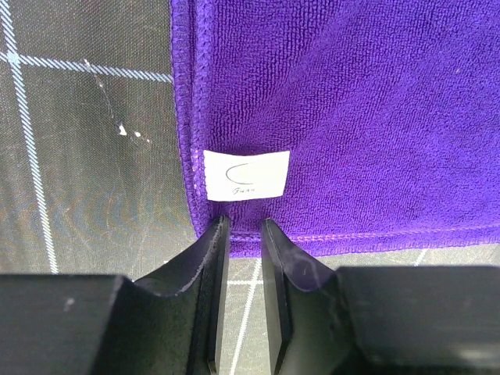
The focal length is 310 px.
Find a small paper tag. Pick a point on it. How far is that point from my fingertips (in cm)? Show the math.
Where the fingertips would meet: at (243, 226), depth ≈ 14.9 cm
Small paper tag: at (233, 177), depth ≈ 13.6 cm
Ahead = object depth - fingertip depth = 13.6 - 14.9 = -1.3 cm
Right of the fingertips ≈ -0.4 cm
Down from the fingertips ≈ -2.3 cm
Straight-line distance = √(ahead² + right² + down²) = √((-1.3)² + (-0.4)² + (-2.3)²) = 2.7 cm
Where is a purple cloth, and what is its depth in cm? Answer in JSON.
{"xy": [377, 93], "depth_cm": 12.7}
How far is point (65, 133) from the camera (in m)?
0.120
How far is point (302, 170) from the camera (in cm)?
14.1
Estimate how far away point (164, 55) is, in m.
0.112
